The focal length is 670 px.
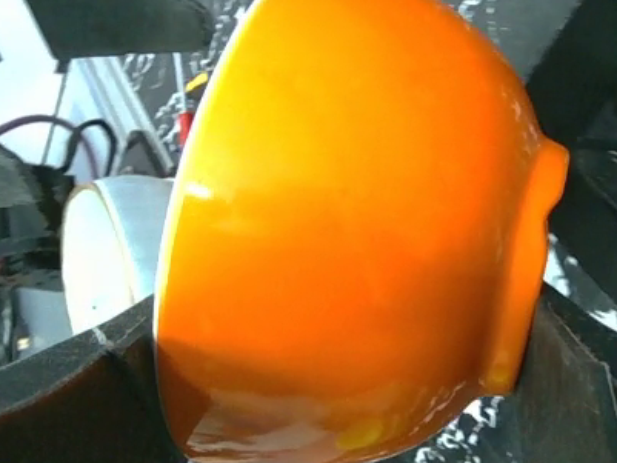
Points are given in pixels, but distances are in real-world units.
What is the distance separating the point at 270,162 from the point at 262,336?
1.04 inches

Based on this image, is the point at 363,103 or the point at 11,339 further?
the point at 11,339

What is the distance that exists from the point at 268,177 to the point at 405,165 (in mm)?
21

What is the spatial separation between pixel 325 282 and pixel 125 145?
0.573 metres

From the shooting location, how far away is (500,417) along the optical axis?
29.4 centimetres

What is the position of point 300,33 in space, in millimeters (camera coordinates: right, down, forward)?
(-1, -32, 107)

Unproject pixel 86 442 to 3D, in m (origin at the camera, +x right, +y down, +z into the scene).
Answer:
(-0.027, 0.026, 0.088)

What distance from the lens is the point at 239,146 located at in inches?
3.95

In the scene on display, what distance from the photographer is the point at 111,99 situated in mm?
670

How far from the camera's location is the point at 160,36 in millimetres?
245

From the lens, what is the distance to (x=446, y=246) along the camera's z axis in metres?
0.105

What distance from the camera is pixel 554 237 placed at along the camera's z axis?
26.7 centimetres

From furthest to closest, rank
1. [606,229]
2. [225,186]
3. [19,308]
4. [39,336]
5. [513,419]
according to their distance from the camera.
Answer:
1. [19,308]
2. [39,336]
3. [513,419]
4. [606,229]
5. [225,186]

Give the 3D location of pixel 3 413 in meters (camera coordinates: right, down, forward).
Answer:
(-0.032, 0.019, 0.075)

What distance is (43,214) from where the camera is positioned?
466 millimetres

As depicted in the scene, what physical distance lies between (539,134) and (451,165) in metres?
0.026

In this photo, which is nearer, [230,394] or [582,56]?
[230,394]

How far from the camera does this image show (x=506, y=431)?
291 millimetres

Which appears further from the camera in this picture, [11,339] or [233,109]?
[11,339]

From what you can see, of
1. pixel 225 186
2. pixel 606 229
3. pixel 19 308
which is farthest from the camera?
pixel 19 308

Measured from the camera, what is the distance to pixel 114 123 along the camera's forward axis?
66.2 centimetres

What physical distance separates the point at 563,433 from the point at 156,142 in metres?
0.528

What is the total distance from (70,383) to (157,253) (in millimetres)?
265
